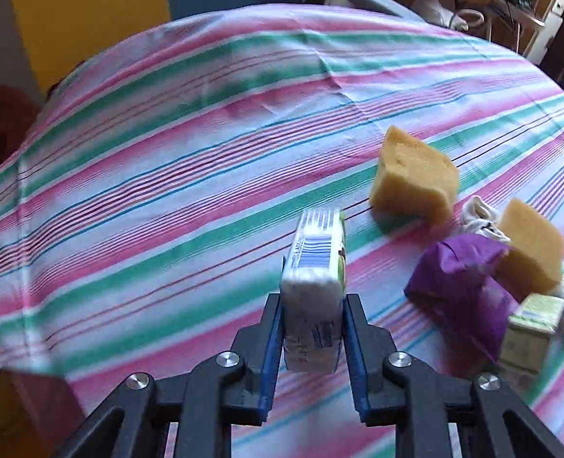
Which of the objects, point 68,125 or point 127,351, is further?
point 68,125

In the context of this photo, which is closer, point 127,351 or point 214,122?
point 127,351

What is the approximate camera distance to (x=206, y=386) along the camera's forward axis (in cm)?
6.6

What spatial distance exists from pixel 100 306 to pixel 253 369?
0.536 feet

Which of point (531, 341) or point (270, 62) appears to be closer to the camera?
point (531, 341)

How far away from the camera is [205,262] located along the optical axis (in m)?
0.199

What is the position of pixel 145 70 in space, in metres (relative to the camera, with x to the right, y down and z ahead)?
(-0.143, -0.158, 0.250)

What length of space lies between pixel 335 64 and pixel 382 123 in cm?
9.4

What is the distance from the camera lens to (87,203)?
0.724 ft

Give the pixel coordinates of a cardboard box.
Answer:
[4, 428]

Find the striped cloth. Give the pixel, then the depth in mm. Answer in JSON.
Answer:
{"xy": [174, 176], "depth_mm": 233}

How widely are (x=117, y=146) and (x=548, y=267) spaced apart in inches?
15.00

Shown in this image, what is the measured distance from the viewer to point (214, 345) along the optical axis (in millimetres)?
173

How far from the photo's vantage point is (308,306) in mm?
114

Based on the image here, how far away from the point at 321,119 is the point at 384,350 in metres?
0.231

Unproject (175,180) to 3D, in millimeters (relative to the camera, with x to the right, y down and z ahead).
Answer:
(-87, -39, 231)

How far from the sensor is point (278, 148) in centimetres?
24.8

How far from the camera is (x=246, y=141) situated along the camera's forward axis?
0.824ft

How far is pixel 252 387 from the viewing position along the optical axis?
0.236 feet
